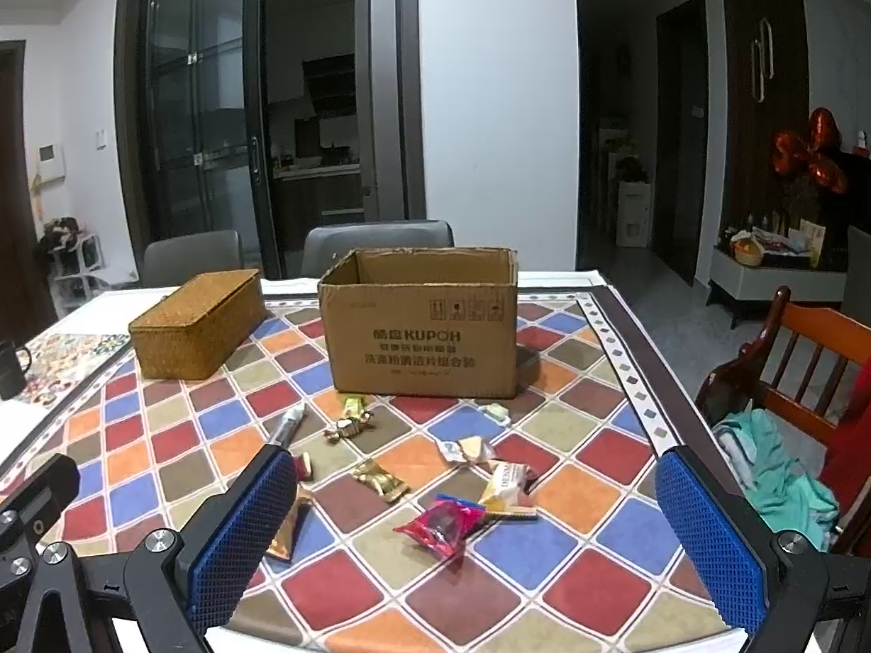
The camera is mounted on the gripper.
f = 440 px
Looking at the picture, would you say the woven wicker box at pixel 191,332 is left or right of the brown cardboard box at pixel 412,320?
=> left
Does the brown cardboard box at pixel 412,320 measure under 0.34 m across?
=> yep
